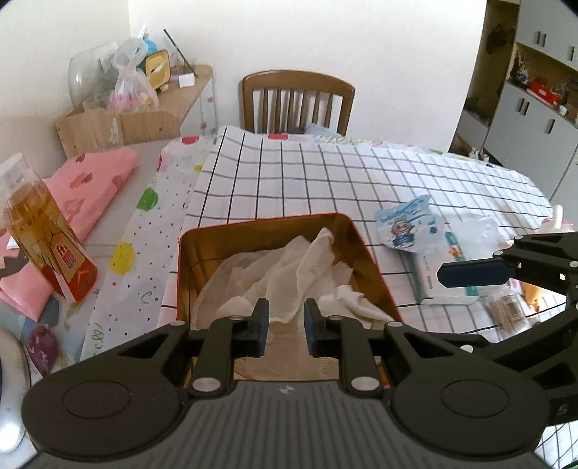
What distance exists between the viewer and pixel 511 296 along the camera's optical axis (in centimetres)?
26.2

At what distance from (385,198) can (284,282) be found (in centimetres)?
26.2

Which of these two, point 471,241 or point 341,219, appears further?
point 471,241

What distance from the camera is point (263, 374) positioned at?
0.204 metres

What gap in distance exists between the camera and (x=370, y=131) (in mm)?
1201

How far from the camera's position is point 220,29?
79.7cm

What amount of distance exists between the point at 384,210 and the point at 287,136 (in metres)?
0.275

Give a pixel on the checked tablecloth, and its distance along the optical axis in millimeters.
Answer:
(325,174), 449 millimeters

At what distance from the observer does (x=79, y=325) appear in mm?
233

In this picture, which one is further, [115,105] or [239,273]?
[115,105]

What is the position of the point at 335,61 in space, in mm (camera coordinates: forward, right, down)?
(946, 204, -753)

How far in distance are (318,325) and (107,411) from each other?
8.0 cm

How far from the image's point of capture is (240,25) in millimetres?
797

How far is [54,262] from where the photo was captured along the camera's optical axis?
0.206 meters

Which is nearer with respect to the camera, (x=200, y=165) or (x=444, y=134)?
(x=200, y=165)

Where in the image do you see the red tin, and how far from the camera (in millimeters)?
(366, 272), 256 millimeters

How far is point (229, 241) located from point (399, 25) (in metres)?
1.187

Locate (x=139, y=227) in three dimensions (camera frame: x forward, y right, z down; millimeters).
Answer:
(341, -207, -18)

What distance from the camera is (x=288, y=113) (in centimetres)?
105.3
